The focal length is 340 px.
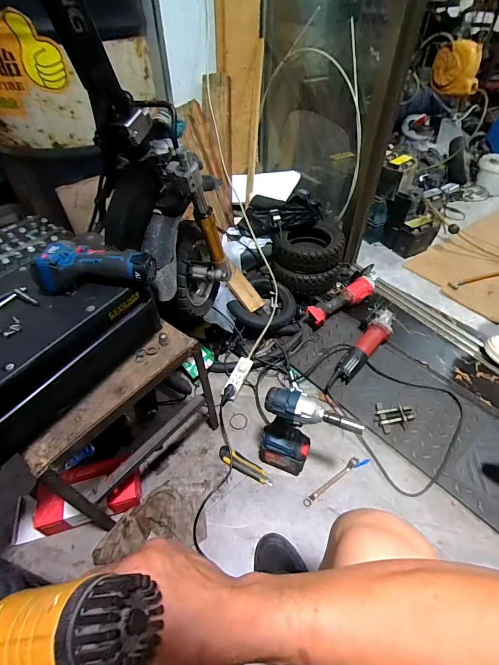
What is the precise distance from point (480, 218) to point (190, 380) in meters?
1.62

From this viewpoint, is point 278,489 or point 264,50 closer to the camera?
point 278,489

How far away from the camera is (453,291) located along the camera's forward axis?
4.133 feet

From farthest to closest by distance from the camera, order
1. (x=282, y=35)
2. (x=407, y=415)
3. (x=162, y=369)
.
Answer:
(x=282, y=35) > (x=407, y=415) > (x=162, y=369)

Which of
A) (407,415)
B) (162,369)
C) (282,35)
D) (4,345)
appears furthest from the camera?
(282,35)

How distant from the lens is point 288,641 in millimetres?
238

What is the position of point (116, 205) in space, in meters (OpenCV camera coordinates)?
(-0.248, -0.237, 0.629)

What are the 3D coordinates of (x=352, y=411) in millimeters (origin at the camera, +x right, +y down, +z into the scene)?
(305, 236, 1001)

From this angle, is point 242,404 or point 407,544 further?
point 242,404

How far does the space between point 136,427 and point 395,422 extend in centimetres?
73.9

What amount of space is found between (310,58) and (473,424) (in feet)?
4.85

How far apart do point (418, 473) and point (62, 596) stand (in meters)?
0.88

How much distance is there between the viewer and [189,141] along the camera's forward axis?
120.4 cm

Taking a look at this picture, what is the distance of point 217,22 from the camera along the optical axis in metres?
1.19

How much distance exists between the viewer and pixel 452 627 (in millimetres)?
233

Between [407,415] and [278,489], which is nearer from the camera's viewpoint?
[278,489]

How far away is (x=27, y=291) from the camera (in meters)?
0.57

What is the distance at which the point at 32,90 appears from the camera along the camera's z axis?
893 millimetres

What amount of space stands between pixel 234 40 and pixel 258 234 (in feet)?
2.27

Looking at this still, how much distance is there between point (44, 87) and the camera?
2.932ft

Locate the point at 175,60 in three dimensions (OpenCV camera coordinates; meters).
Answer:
(-0.268, -0.983, 1.217)

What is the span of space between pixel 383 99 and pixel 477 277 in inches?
29.41

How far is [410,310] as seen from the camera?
118.9cm
